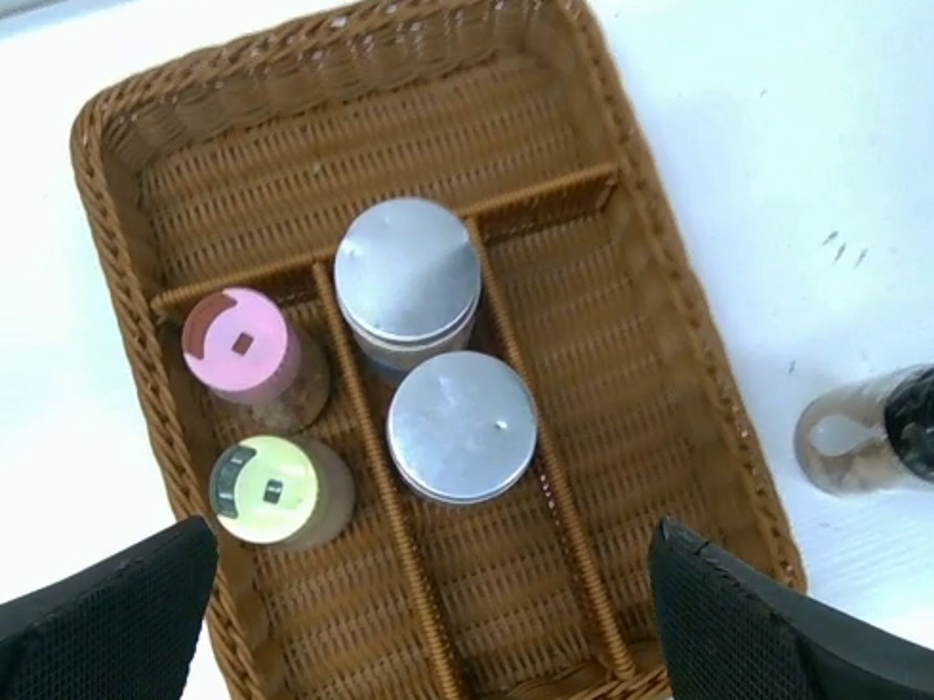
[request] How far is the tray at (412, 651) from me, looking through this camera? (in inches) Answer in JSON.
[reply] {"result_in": 16.7}
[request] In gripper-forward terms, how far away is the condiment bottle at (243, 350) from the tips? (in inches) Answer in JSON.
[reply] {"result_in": 6.2}
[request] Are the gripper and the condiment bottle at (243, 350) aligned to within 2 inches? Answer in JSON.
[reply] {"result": false}
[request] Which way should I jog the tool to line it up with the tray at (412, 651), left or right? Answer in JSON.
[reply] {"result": "left"}
